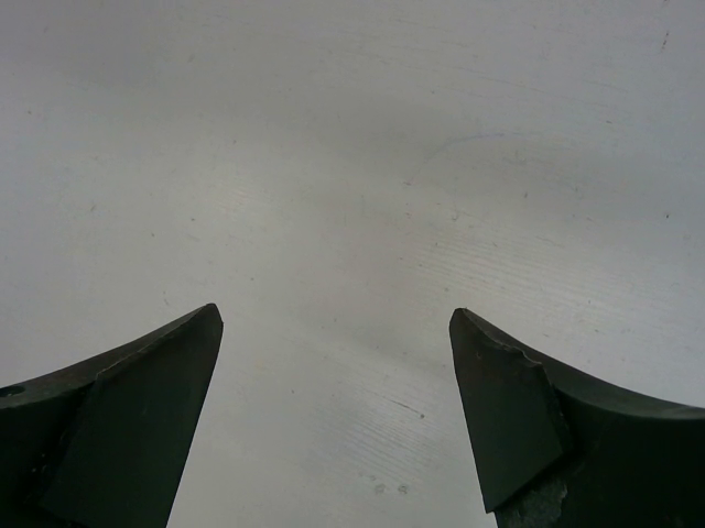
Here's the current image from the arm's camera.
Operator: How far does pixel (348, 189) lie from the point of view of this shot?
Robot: 12.2 inches
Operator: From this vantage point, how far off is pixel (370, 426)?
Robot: 11.2 inches
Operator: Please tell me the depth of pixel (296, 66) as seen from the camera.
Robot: 13.1 inches
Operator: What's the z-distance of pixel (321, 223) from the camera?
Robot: 12.2 inches
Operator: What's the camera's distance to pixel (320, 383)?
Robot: 11.7 inches
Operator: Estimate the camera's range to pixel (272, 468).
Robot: 11.7 inches
